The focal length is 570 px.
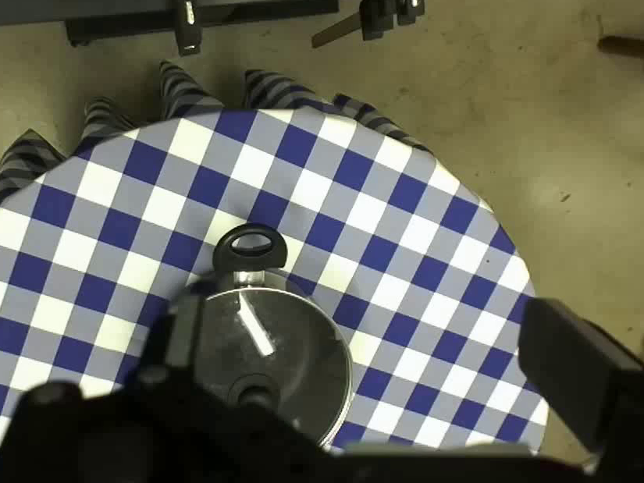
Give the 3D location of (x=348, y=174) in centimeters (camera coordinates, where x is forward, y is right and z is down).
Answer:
(72.4, 3.1, -8.4)

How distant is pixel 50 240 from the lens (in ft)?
2.150

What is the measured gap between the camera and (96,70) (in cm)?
128.3

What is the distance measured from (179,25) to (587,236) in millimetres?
1539

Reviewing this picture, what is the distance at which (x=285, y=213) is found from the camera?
28.19 inches

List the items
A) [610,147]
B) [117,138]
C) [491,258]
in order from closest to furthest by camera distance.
[117,138], [491,258], [610,147]

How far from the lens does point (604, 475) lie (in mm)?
85

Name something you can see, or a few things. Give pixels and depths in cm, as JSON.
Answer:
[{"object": "lid", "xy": [292, 353], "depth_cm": 70.1}]

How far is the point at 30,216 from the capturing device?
0.642m

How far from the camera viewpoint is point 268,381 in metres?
0.650

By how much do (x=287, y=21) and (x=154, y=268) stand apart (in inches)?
34.25

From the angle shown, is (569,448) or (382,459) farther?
(569,448)

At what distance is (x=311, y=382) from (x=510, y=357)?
0.324 m

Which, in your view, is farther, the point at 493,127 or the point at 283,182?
the point at 493,127

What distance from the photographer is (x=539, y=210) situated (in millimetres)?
1681

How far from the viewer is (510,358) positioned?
2.841 ft

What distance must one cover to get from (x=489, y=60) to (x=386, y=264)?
94.7 cm

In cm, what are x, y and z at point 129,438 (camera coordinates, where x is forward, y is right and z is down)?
(10.7, -3.7, 3.8)
